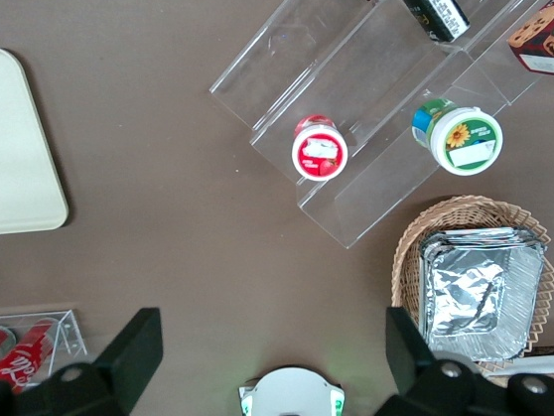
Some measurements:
<question>From the camera's view, does the green round label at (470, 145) sit to the right or to the left of the cream-beige rectangular tray at (20, 195)?
(1) left (2) right</question>
<answer>2</answer>
<question>Is the green round label wider than what fits between fingers that open to 9 cm?
(1) Yes (2) No</question>
<answer>2</answer>
<question>Hey, can you tell me whether the cream-beige rectangular tray at (20, 195) is closer to the camera or farther from it than the green round label?
(1) farther (2) closer</question>
<answer>1</answer>
